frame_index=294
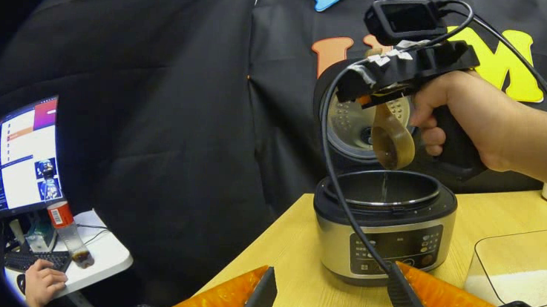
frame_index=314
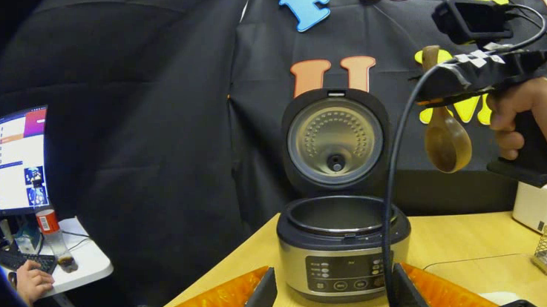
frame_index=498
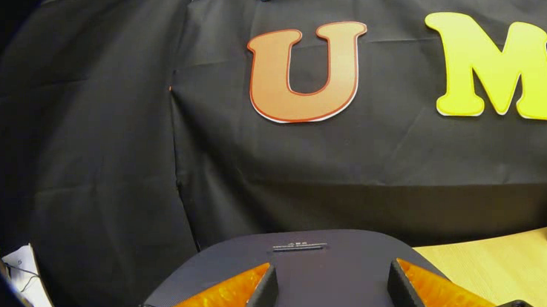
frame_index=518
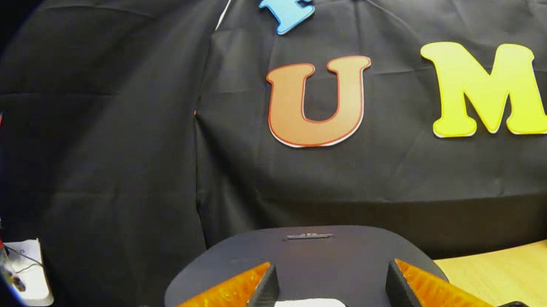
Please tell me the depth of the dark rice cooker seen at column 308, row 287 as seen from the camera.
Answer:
That's 14.1 cm.
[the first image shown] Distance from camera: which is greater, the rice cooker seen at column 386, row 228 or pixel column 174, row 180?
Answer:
Farther: pixel column 174, row 180
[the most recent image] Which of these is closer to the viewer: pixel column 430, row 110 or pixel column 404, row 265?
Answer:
Pixel column 404, row 265 is closer.
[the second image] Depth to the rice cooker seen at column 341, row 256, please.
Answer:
The rice cooker seen at column 341, row 256 sits about 26.9 cm away.
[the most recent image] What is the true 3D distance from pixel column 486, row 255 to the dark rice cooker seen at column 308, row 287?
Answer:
roughly 53.8 cm
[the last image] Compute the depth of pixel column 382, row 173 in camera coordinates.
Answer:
It's 48.3 cm away.
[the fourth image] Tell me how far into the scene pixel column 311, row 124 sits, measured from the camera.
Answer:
Maybe 58.4 cm.
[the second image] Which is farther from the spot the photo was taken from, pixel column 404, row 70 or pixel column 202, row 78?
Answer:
Pixel column 202, row 78 is deeper.
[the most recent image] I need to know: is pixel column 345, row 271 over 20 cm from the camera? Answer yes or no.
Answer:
No.
